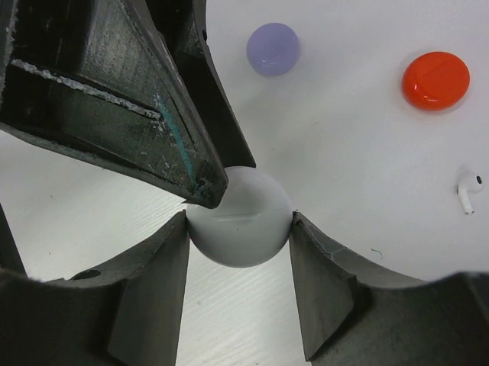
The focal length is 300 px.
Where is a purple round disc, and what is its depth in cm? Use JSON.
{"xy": [273, 48], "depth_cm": 27.4}
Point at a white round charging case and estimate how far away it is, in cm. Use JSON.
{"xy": [239, 229], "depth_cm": 12.7}
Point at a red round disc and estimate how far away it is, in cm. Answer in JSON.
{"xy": [435, 80], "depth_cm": 23.7}
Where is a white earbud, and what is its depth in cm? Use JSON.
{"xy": [467, 191], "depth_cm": 23.7}
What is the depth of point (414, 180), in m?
0.247
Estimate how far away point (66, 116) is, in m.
0.106
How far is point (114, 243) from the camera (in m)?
0.290
